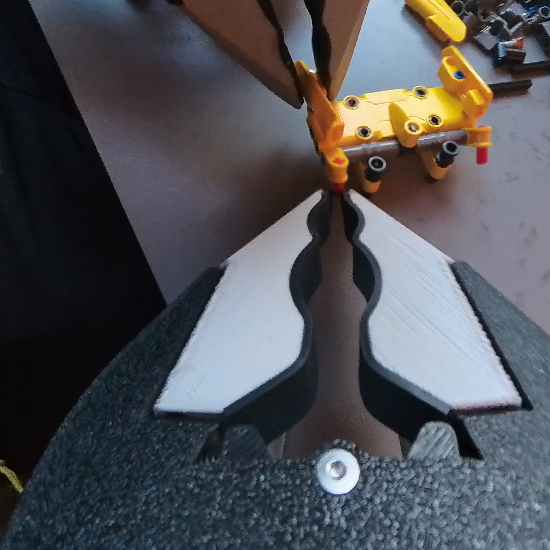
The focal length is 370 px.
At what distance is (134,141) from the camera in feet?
0.557

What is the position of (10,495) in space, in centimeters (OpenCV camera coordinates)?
(-44.7, 37.4, 80.7)

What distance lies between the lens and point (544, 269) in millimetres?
150

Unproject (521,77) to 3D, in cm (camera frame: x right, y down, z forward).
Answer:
(12.8, -10.4, 16.4)

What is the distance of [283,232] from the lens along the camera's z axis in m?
0.109

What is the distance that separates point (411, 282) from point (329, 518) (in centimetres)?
5.3

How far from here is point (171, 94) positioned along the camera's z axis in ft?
0.564

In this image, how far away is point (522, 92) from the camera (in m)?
0.162

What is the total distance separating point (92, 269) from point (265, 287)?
187mm

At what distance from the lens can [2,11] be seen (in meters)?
0.286

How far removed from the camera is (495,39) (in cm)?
16.4

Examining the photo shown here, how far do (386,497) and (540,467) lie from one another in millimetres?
25

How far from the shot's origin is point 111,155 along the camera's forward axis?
169 mm

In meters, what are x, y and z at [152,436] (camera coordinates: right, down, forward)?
(-0.018, 0.025, 0.067)

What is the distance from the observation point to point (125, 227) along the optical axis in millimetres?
255
